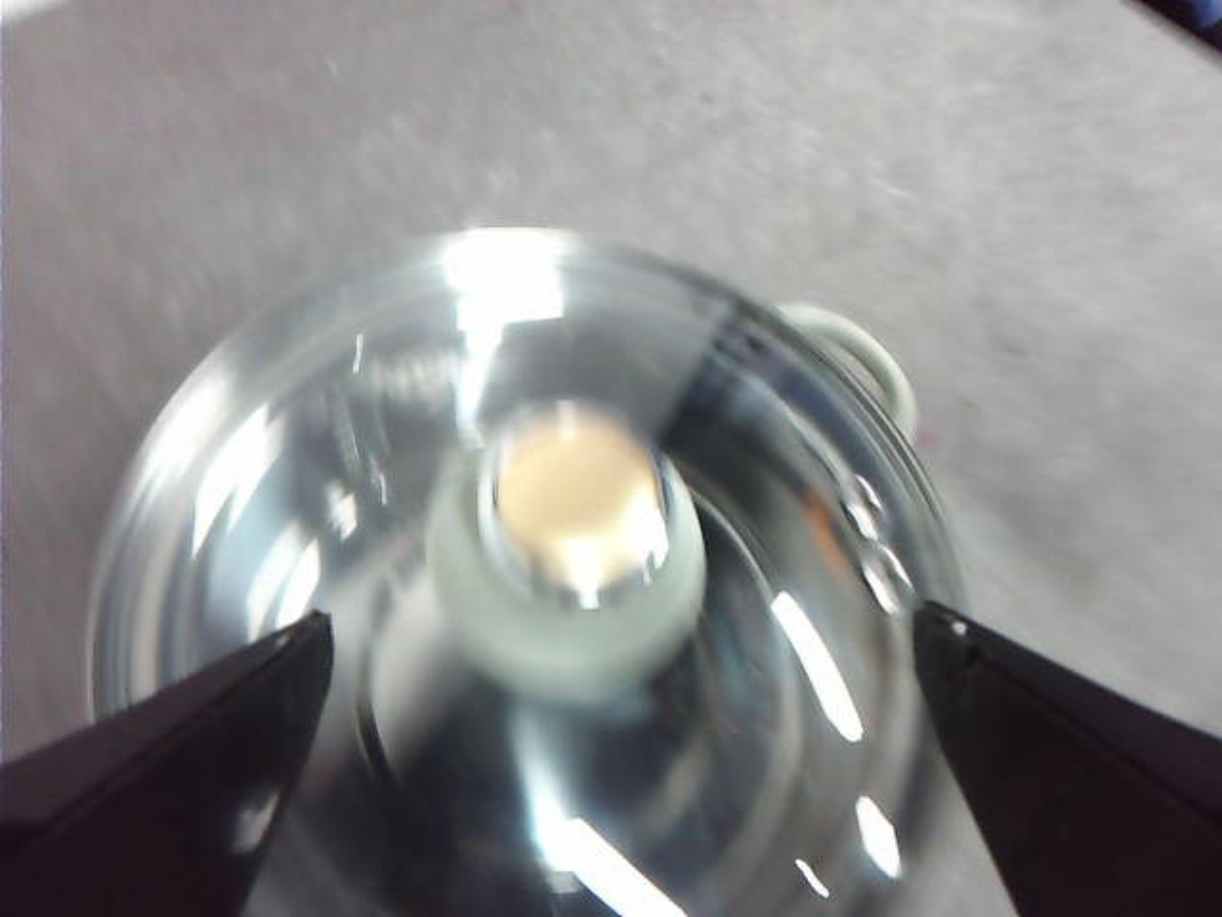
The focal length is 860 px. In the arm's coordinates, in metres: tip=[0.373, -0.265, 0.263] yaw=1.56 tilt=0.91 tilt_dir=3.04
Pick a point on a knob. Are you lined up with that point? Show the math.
Knob: pixel (571, 524)
Where the gripper would land, going straight down: (559, 835)
Error right in the picture: about -0.007 m
Error up in the picture: about 0.047 m
Picture right, in the arm's axes = (cos(yaw), sin(yaw)) = (cos(1.56), sin(1.56)) = (0.011, 1.000)
Picture up, in the arm's axes = (-sin(yaw), cos(yaw)) = (-1.000, 0.011)
Move = error right * picture right + error up * picture up = -0.007 * (0.011, 1.000) + 0.047 * (-1.000, 0.011) = (-0.047, -0.006) m
New position = tip + move = (0.373, -0.265) + (-0.047, -0.006) = (0.326, -0.271) m
Length of the move = sqrt((-0.047)^2 + (-0.006)^2) = 0.047 m
Lined up (within 0.02 m)? 0.047 >= 0.02, so no
